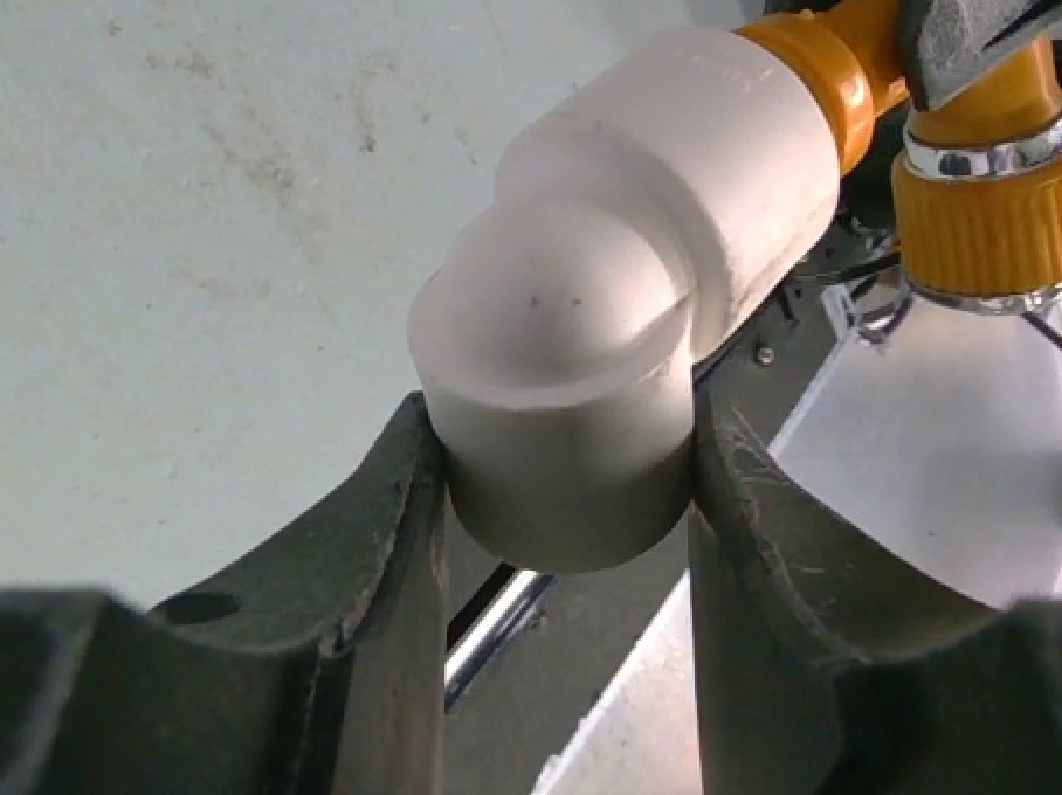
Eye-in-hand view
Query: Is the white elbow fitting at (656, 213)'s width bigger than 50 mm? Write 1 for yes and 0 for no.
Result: 0
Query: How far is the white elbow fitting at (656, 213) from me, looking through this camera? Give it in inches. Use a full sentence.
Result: The distance from the camera to the white elbow fitting at (656, 213) is 4.5 in.
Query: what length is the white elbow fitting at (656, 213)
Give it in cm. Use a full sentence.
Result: A ruler laid along the white elbow fitting at (656, 213) would read about 7.2 cm.
